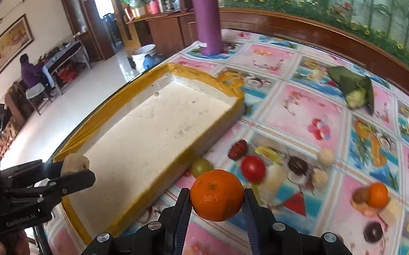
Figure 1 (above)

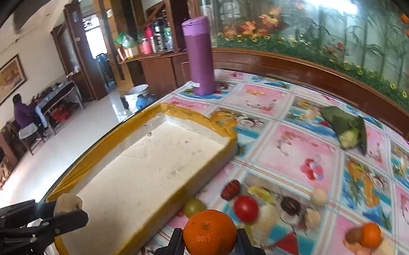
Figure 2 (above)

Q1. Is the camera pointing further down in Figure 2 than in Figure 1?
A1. No.

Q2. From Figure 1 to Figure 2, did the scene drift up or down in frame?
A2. Down.

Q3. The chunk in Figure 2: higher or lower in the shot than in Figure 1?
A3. Lower.

